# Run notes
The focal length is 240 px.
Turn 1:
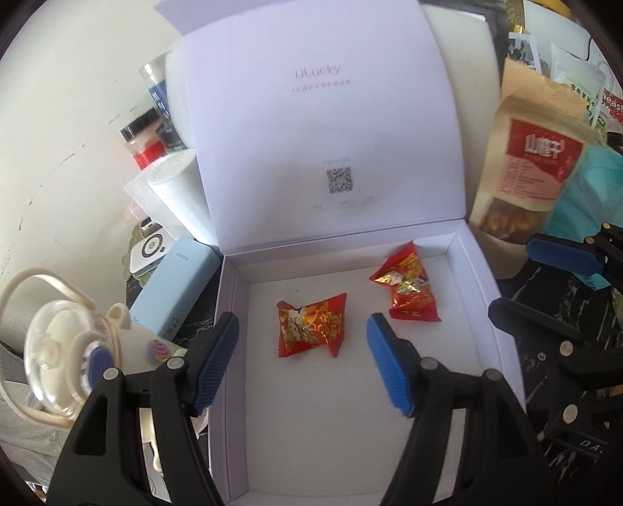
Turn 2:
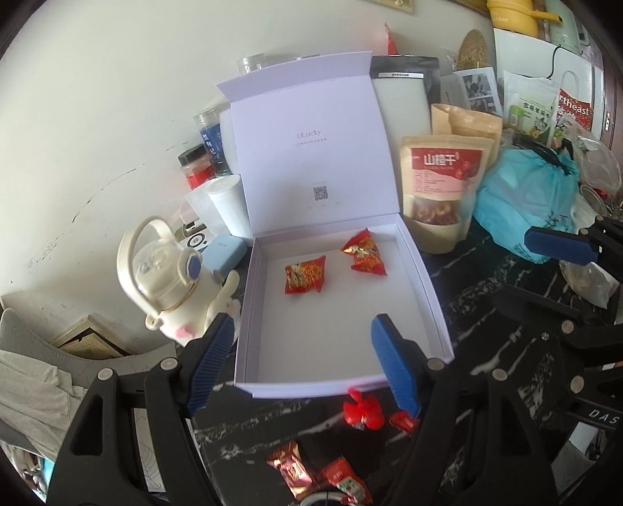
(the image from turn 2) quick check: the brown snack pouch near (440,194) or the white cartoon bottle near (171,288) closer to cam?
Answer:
white cartoon bottle
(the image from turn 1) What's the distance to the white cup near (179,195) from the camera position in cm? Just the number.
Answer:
19.1
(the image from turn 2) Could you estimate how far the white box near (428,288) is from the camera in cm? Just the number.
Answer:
24.2
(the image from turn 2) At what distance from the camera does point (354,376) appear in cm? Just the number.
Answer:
23.8
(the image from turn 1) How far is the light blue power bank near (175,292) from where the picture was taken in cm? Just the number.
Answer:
22.8
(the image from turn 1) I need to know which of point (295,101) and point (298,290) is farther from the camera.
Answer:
point (298,290)
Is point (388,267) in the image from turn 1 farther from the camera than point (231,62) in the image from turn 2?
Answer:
No.
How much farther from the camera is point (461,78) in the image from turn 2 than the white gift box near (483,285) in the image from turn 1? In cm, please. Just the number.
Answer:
23.5
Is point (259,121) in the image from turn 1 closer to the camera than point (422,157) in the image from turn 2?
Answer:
Yes.
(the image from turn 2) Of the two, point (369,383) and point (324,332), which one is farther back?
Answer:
point (324,332)
